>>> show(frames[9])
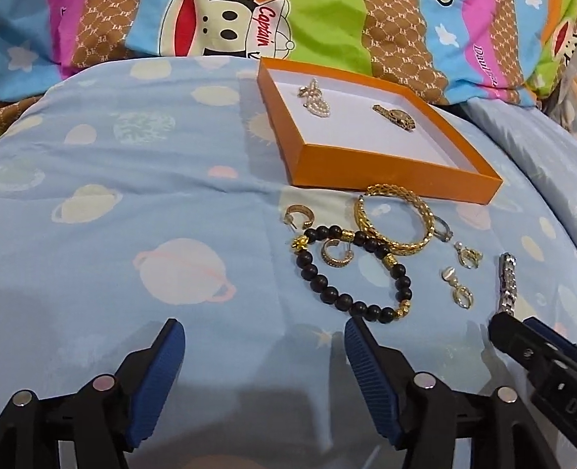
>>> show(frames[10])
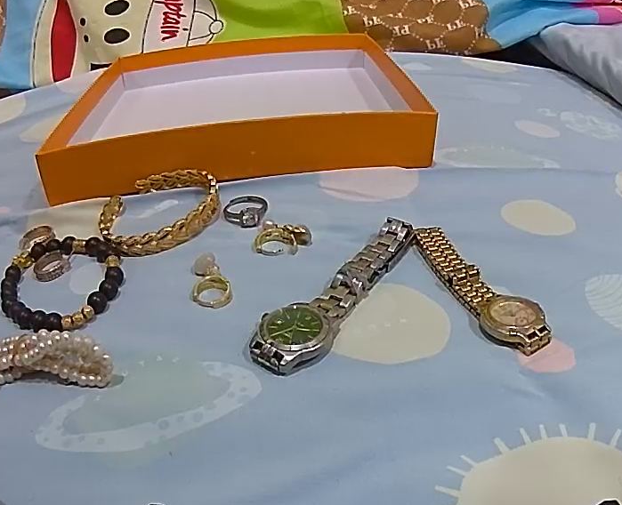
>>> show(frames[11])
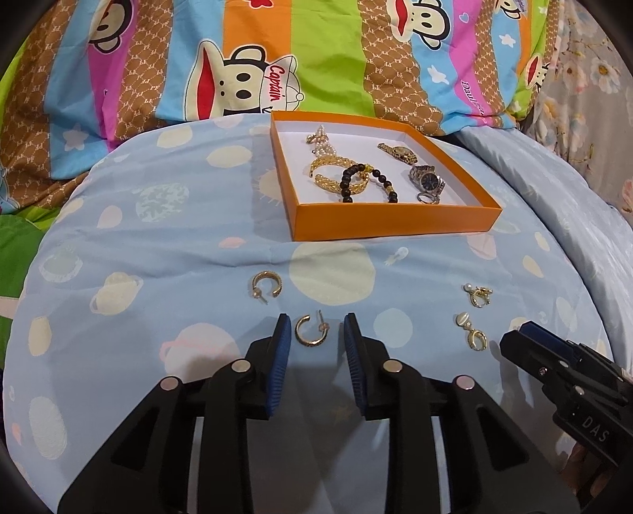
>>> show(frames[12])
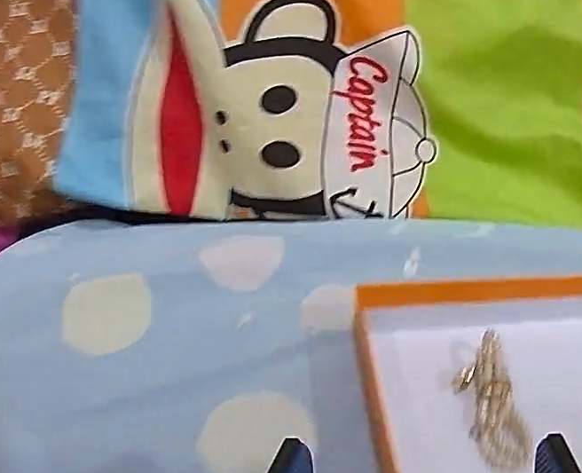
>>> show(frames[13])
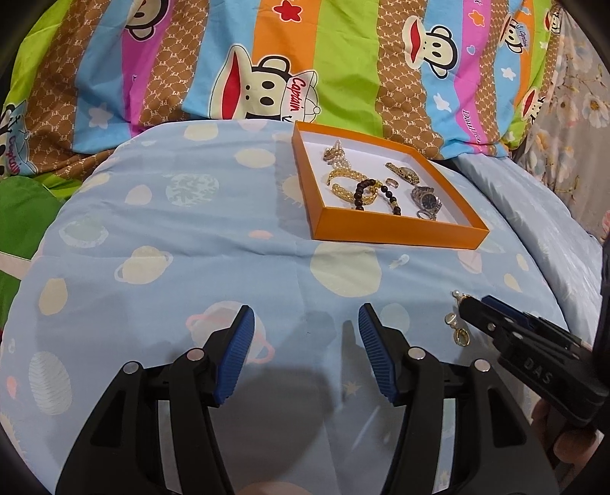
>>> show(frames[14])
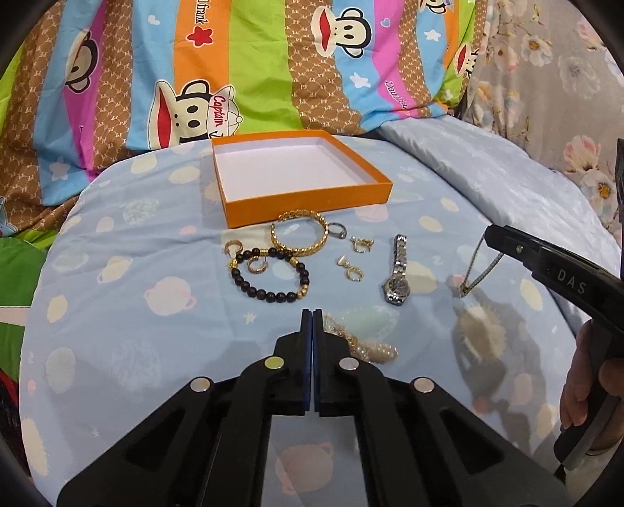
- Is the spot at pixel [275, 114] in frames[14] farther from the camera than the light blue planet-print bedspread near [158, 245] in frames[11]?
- yes
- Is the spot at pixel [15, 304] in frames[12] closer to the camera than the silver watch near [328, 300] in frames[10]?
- no
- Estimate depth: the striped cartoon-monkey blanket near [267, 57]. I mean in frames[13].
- ~0.34 m
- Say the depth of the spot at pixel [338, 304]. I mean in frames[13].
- ~0.15 m
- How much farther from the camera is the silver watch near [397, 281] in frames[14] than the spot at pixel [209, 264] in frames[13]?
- 0.06 m
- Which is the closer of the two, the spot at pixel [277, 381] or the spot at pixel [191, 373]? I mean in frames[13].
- the spot at pixel [191, 373]
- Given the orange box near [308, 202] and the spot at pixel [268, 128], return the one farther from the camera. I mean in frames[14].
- the spot at pixel [268, 128]
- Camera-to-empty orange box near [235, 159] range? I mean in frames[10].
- ~0.28 m
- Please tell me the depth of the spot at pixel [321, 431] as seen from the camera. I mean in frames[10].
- ~0.15 m
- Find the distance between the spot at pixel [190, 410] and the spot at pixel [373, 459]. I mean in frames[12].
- ~0.08 m
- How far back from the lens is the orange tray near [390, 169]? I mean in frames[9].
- ~0.21 m
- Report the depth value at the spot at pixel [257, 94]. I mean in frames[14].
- ~0.45 m
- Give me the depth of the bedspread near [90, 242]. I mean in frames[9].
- ~0.14 m
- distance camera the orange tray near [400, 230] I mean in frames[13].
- ~0.18 m
